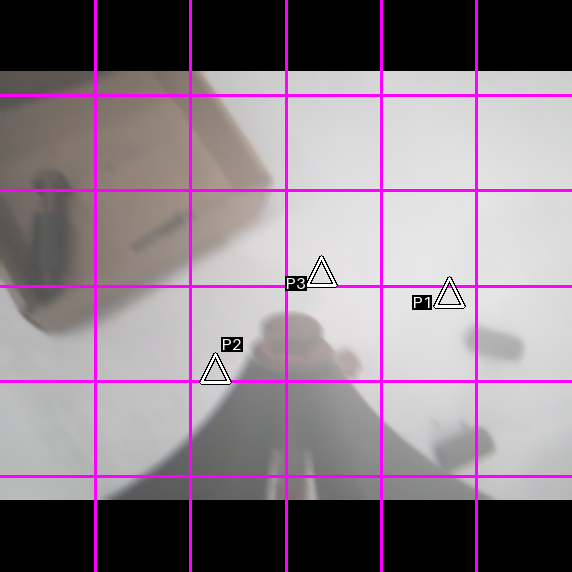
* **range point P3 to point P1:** 10.0 centimetres
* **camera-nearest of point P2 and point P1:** point P2
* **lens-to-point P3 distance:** 31.6 centimetres
